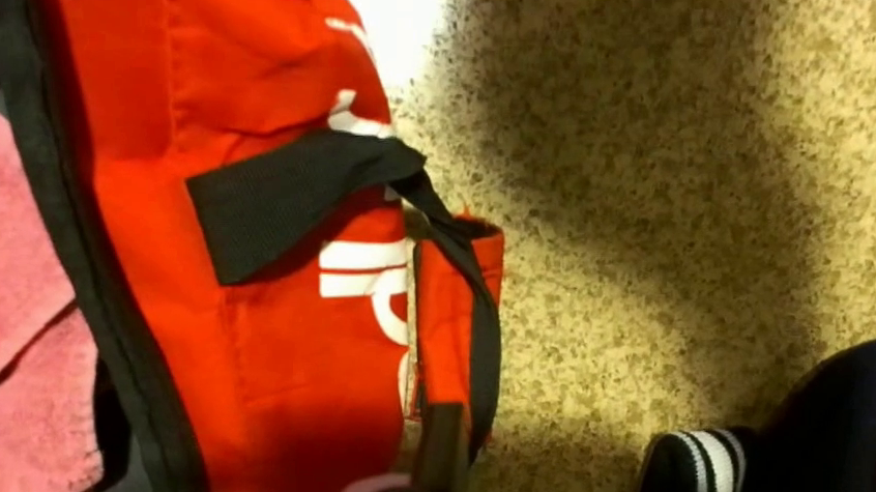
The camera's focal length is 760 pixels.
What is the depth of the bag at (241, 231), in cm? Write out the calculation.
Actual size ≈ 12.4 cm
Opposite edges: (74, 286), (424, 172)
Size in the image = √((424 − 74)² + (286 − 172)²) = 368 px
Distance = focal length × actual size ÷ size in the image = 760 × 12.4 ÷ 368 = 25.6 cm
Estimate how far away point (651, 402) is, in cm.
39.3
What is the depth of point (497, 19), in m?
0.344
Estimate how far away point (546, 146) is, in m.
0.359
